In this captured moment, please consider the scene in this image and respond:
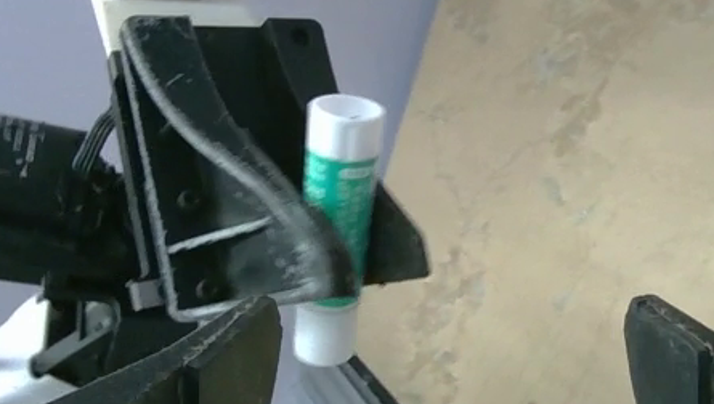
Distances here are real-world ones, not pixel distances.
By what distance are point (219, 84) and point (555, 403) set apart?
37.5cm

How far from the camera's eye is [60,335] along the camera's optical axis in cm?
36.7

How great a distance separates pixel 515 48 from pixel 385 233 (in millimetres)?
484

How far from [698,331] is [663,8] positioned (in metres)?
0.432

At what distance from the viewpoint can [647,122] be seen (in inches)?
18.96

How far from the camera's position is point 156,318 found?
337 mm

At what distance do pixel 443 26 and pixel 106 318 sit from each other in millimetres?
532

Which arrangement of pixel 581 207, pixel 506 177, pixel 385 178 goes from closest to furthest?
pixel 581 207 < pixel 506 177 < pixel 385 178

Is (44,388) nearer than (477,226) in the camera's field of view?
Yes

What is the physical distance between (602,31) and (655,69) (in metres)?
0.073

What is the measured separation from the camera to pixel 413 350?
2.288 feet

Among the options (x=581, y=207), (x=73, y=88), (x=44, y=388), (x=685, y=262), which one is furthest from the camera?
(x=73, y=88)

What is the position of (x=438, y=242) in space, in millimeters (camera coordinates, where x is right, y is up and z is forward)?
(84, -41, 694)

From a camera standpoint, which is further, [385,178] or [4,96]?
[385,178]

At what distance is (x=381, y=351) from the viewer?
754 mm

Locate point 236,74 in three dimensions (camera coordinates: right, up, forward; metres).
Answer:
(-0.041, 0.045, 0.259)

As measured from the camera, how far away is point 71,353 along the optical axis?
1.151ft

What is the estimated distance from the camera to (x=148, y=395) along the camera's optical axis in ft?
0.356

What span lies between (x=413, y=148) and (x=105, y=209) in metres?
0.492

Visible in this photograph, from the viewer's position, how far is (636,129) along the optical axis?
489 mm

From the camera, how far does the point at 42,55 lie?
704 mm

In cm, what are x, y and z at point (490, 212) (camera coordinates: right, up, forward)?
(12.3, -1.0, 62.9)

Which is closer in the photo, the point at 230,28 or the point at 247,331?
the point at 247,331
